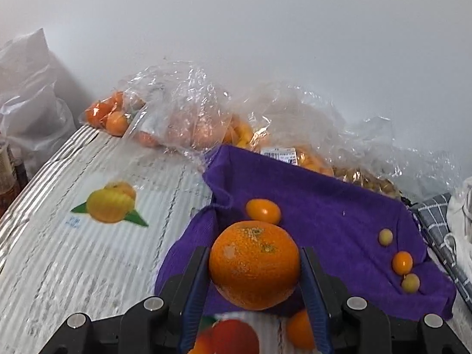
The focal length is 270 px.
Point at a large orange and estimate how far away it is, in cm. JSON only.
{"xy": [254, 257], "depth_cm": 10.3}
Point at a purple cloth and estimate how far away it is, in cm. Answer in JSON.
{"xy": [338, 218], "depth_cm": 37.3}
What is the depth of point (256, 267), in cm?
10.1
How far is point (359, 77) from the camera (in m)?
0.43
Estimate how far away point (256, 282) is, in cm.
10.0
